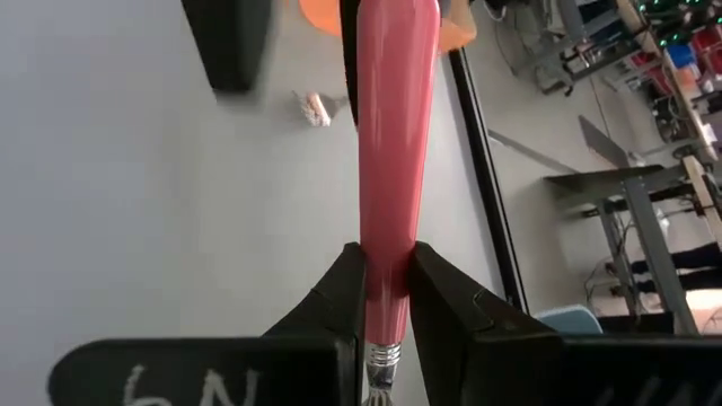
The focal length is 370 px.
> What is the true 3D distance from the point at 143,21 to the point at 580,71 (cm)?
369.6
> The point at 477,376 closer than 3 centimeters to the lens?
No.
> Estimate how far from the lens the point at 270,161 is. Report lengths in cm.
25.2
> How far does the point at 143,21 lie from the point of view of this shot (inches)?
8.8
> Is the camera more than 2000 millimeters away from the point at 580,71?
Yes.
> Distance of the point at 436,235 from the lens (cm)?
34.5
